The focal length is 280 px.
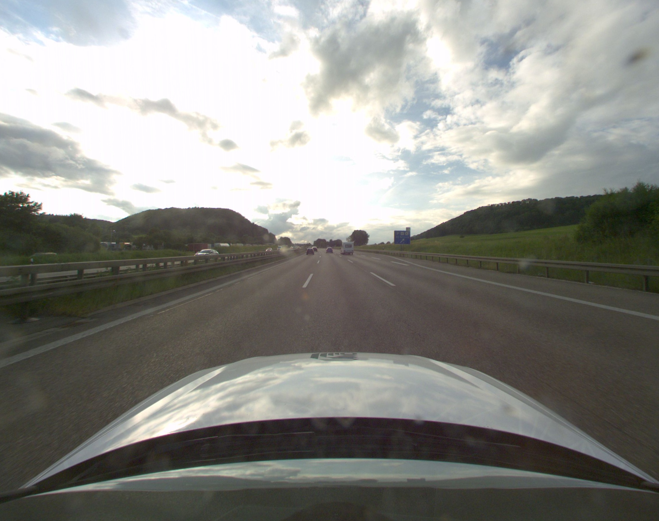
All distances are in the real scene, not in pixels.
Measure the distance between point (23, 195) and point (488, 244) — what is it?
212 ft

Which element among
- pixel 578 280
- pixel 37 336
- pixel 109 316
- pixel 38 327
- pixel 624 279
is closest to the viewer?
pixel 37 336

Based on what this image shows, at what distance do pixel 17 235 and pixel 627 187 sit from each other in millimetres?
65842

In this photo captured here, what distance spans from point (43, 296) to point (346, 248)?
4886cm

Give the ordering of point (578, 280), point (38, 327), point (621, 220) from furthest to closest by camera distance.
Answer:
point (621, 220)
point (578, 280)
point (38, 327)

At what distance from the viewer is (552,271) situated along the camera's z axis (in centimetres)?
1395

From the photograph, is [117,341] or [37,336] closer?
[117,341]

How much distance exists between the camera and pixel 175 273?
458 inches

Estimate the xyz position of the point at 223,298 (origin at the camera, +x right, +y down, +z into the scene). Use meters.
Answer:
(-3.33, 1.17, 9.04)

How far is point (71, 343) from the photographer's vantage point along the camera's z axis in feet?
16.2

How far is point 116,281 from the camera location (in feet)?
27.7

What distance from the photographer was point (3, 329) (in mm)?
5677

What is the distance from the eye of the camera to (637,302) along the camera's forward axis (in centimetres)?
696

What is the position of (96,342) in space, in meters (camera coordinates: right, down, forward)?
(-3.96, 1.36, 4.93)

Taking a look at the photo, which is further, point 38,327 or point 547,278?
point 547,278

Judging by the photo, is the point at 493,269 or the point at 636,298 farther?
the point at 493,269

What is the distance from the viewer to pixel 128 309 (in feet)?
24.5

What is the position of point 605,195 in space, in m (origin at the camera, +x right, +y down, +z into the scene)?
(17.32, -4.00, 17.60)

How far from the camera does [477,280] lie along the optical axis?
11867 mm

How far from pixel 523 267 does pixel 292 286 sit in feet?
42.3

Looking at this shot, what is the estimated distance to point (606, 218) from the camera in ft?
52.6

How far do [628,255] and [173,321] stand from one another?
19.4 m

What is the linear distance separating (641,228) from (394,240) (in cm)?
3813
